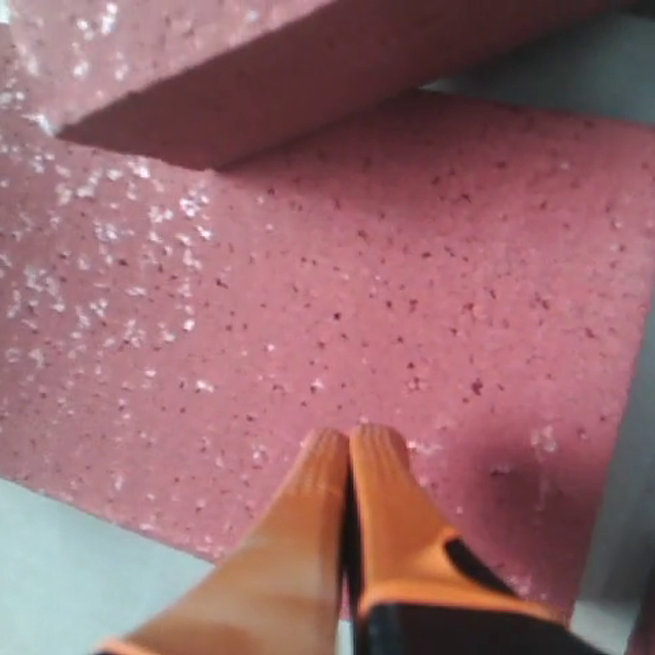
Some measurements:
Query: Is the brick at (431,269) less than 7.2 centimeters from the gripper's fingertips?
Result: yes
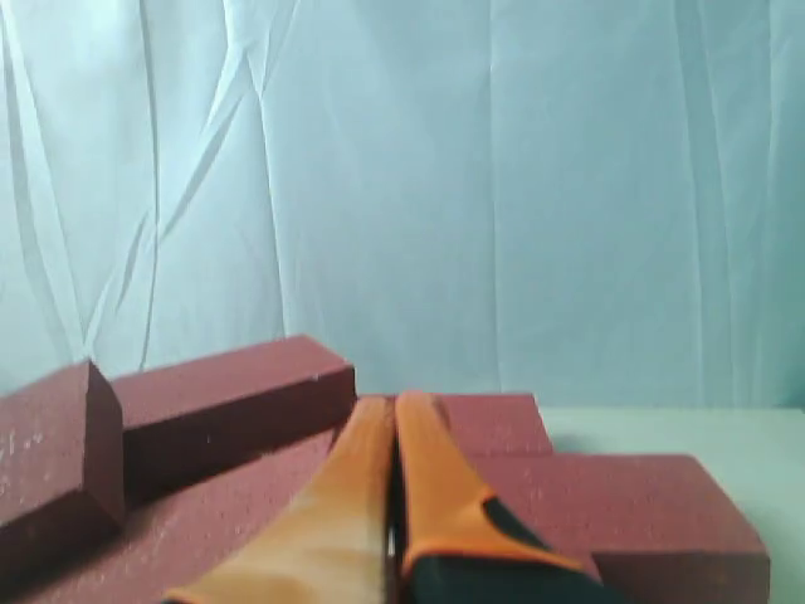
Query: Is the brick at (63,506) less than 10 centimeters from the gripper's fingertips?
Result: no
